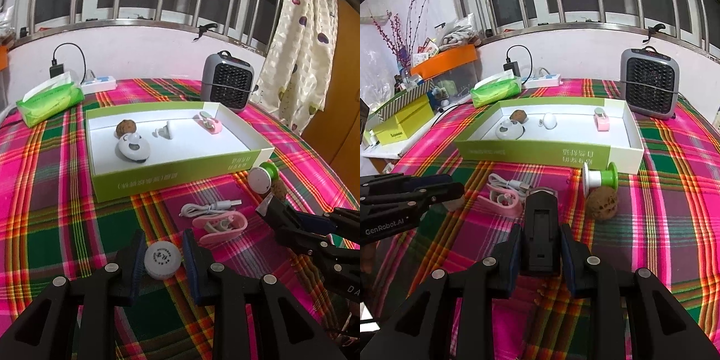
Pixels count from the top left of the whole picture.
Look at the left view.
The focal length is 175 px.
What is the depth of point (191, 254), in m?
0.091
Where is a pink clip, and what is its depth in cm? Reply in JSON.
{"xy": [209, 123], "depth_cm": 26.9}
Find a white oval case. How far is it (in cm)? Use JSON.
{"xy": [132, 148], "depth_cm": 19.4}
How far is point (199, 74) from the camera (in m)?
0.565
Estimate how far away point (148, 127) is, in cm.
26.0
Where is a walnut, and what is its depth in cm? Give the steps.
Location: (126, 127)
Edges: (115, 131), (135, 123)
Span in the image = √((135 - 115)² + (131 - 123)²) = 22 px
Physical span ≈ 2.9 cm
Distance from the camera = focal length · physical span / span in the image = 175 · 2.9 / 22 = 23.1 cm
